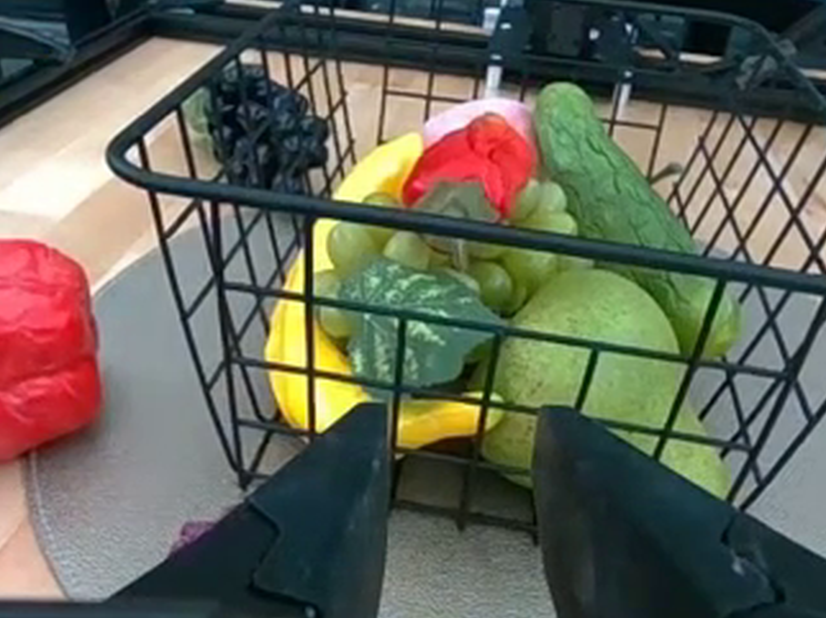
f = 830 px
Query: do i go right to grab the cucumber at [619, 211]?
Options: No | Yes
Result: Yes
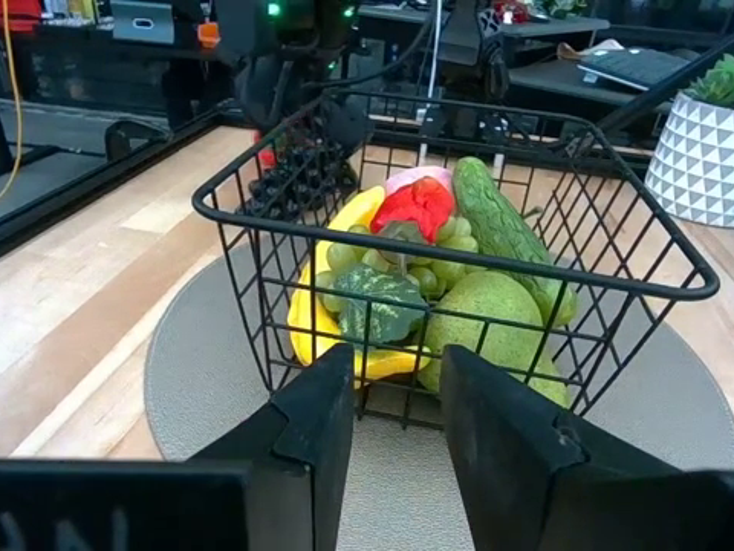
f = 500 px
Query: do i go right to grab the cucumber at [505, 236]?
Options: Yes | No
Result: Yes
